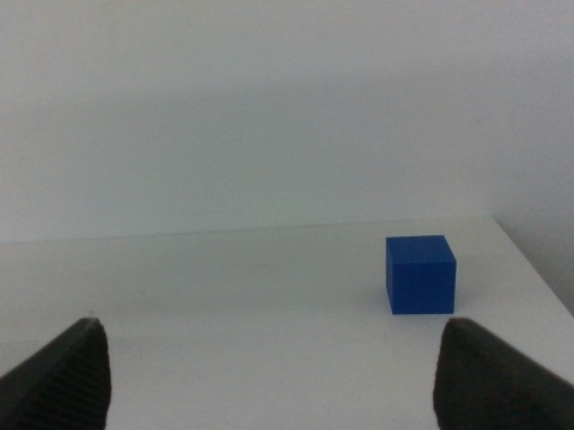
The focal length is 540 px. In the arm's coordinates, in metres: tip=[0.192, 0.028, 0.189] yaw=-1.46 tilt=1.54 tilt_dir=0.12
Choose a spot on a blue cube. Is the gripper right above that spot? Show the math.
Blue cube: at (419, 275)
Spot straight below the gripper: below the picture
Offset right in the picture ~ 0.126 m
Offset up in the picture ~ 0.298 m
Picture right, in the arm's axes = (cos(yaw), sin(yaw)) = (cos(-1.46), sin(-1.46)) = (0.111, -0.994)
Picture up, in the arm's axes = (-sin(yaw), cos(yaw)) = (0.994, 0.111)
Move = offset right * picture right + offset up * picture up = 0.126 * (0.111, -0.994) + 0.298 * (0.994, 0.111) = (0.310, -0.092) m
New position = tip + move = (0.192, 0.028) + (0.310, -0.092) = (0.502, -0.064) m
Length of the move = sqrt(0.310**2 + (-0.092)**2) = 0.323 m
Lined up (within 0.02 m)? 0.323 >= 0.02, so no
